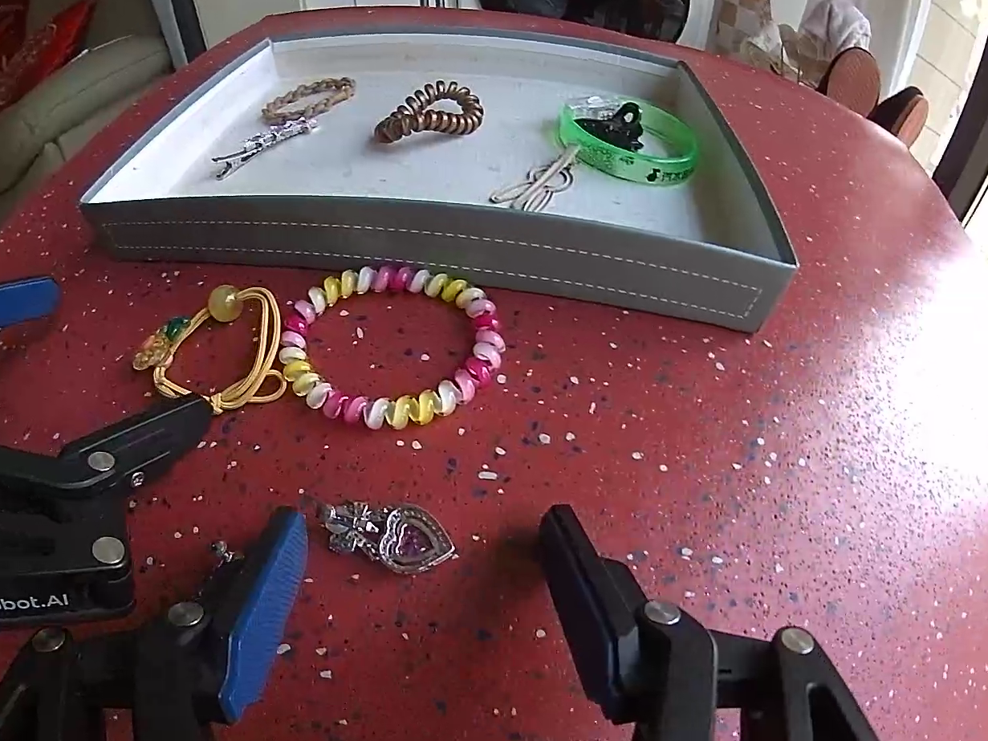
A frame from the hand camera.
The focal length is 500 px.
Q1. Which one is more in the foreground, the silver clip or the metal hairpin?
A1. The closer one is the metal hairpin.

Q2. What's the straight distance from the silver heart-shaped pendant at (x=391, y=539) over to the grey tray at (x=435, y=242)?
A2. Roughly 3.7 inches in a straight line.

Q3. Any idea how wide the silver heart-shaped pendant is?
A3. Roughly 0.6 inches.

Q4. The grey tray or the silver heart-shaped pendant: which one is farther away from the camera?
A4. My answer is the grey tray.

